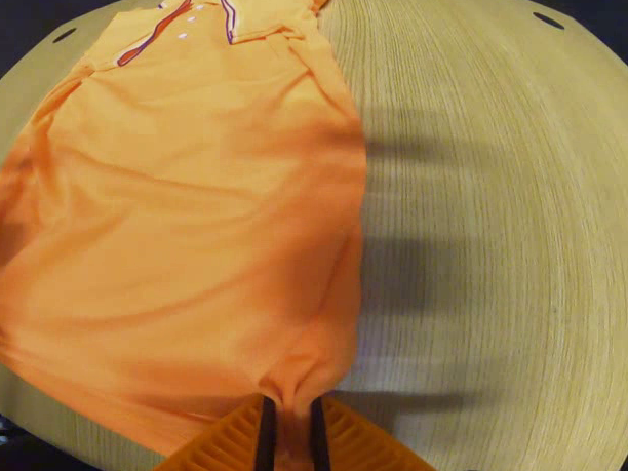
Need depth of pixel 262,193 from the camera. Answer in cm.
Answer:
16.0 centimeters
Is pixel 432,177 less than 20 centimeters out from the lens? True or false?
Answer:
true
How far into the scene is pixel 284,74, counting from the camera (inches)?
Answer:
7.8 inches
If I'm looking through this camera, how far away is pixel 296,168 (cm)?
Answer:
16.4 centimeters
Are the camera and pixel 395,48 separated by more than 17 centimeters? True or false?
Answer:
true
